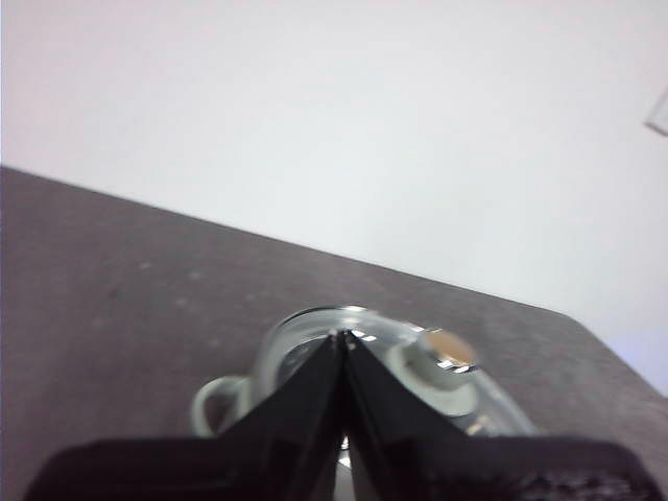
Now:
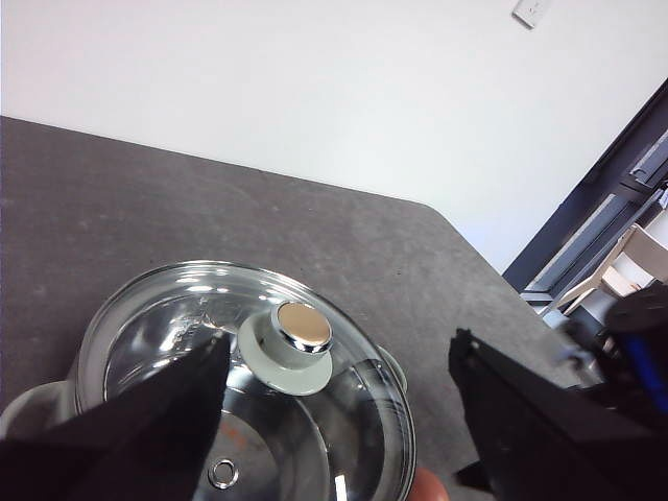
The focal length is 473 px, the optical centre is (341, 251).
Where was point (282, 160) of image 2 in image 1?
[414, 261]
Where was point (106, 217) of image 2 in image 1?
[267, 294]
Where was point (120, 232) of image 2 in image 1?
[277, 306]
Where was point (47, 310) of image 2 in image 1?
[219, 357]
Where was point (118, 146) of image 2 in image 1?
[278, 244]
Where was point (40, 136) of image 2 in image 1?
[222, 233]
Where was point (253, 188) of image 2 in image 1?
[387, 284]
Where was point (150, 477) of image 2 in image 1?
on the gripper
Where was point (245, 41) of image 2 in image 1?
[387, 157]
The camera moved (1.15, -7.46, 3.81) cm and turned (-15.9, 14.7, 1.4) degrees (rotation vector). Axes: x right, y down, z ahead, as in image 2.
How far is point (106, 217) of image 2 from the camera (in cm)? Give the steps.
Match in image 1: (267, 294)
Lens distortion: small
With the camera's turn undone = (267, 294) rotated by (15.9, -14.7, -1.4) degrees = (131, 163)
Parallax in y = 163 - 217 = -54 px
Pixels from centre = 163 - 251 = -88 px
Depth = (focal length * move down - pixels from centre * move ahead) / parallax = (473 * (-7.46) - (-88) * 3.81) / (-54) = (-3528.58 - (-335.28)) / (-54) = -3193.3 / (-54) = 59.1 cm
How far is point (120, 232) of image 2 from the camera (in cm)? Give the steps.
Match in image 1: (277, 306)
Lens distortion: small
With the camera's turn undone = (277, 306) rotated by (15.9, -14.7, -1.4) degrees = (144, 176)
Parallax in y = 176 - 232 = -56 px
Pixels from centre = 176 - 251 = -75 px
Depth = (focal length * move down - pixels from centre * move ahead) / parallax = (473 * (-7.46) - (-75) * 3.81) / (-56) = (-3528.58 - (-285.75)) / (-56) = -3242.83 / (-56) = 57.9 cm
